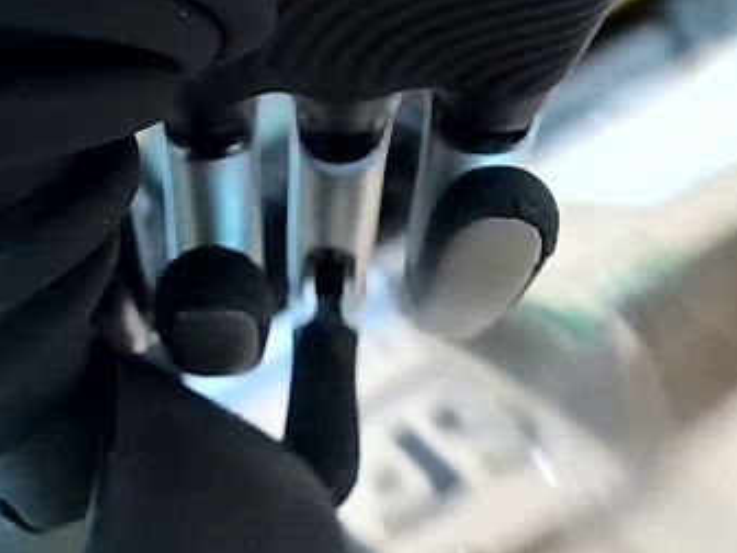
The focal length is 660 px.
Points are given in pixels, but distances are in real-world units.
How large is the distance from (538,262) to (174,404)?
0.207ft

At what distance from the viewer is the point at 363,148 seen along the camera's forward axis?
117mm

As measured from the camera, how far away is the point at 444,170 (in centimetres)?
11.1

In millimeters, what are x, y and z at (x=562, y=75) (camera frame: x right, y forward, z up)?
(24, 98, 26)

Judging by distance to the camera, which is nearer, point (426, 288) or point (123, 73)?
point (123, 73)

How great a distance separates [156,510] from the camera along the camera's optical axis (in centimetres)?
7.2

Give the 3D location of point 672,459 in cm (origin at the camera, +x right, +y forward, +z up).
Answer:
(8.5, 20.7, -5.3)

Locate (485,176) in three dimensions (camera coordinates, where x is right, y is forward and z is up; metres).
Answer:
(0.017, 0.109, 0.015)

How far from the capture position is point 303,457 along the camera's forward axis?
10.4 cm

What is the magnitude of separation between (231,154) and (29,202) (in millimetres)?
53

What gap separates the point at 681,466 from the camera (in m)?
0.205

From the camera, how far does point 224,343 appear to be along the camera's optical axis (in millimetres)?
108

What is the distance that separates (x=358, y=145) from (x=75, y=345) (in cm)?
6.0

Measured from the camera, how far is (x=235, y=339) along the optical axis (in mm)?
109

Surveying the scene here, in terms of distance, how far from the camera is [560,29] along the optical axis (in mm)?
86

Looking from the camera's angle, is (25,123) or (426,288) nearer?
(25,123)

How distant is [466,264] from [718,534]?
12.5 cm

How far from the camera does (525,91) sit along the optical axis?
0.098 meters

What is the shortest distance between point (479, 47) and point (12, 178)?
5.6 cm

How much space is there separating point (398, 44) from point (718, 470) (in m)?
0.170
